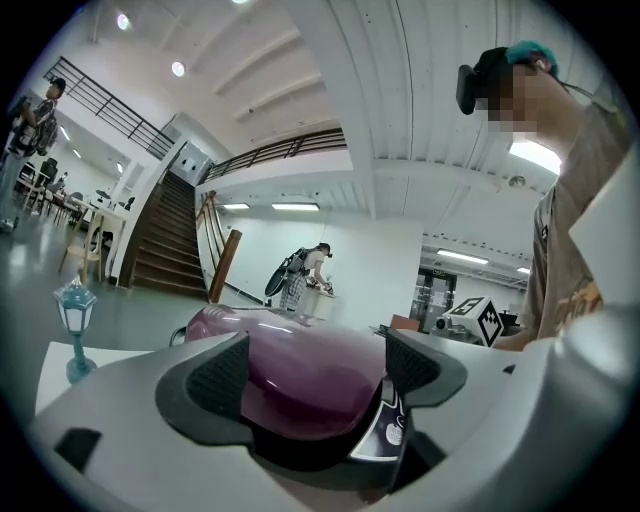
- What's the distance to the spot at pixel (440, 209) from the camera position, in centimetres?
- 209.1 centimetres from the camera.
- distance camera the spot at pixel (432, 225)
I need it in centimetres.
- Maybe 257.9 centimetres.
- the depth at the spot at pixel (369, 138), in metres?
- Its depth is about 1.380 metres.
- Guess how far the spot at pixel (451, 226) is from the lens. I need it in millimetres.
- It's roughly 2351 millimetres from the lens.
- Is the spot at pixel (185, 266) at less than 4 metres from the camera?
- Yep
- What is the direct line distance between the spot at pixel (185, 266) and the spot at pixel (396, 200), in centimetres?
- ~384.3 centimetres
